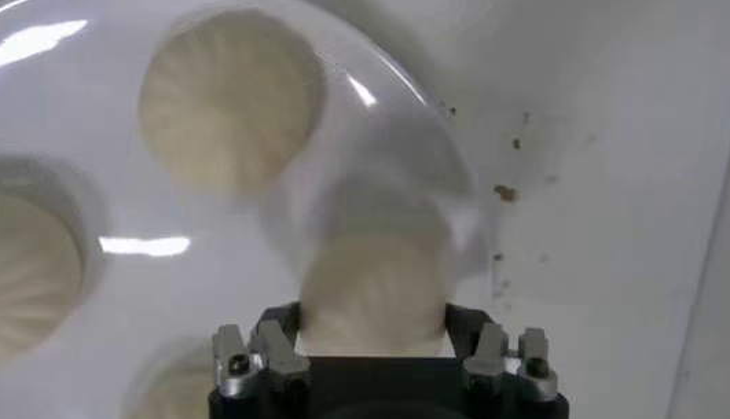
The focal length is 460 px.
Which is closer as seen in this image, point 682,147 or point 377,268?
point 377,268

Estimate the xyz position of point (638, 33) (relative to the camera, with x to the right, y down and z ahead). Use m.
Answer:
(0.169, -0.109, 0.285)

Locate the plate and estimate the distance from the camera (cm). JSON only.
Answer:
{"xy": [183, 243], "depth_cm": 24.2}

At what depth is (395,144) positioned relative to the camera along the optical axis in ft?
0.807

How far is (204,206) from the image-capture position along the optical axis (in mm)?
241

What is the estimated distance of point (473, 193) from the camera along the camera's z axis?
24.5 centimetres

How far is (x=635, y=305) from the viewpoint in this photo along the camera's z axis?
303 millimetres

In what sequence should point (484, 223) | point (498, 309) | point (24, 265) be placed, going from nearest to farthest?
point (24, 265) < point (484, 223) < point (498, 309)

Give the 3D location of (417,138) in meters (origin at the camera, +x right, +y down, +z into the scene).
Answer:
(0.027, -0.038, 0.242)

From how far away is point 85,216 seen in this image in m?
0.230

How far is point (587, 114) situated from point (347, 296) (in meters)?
0.186

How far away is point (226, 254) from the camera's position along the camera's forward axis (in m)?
0.246

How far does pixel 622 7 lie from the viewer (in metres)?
0.281

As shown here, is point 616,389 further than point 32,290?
Yes

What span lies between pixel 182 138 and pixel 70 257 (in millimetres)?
81

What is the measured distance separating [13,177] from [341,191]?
0.165m

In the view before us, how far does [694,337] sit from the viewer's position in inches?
12.18

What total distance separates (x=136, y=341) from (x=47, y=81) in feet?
0.458
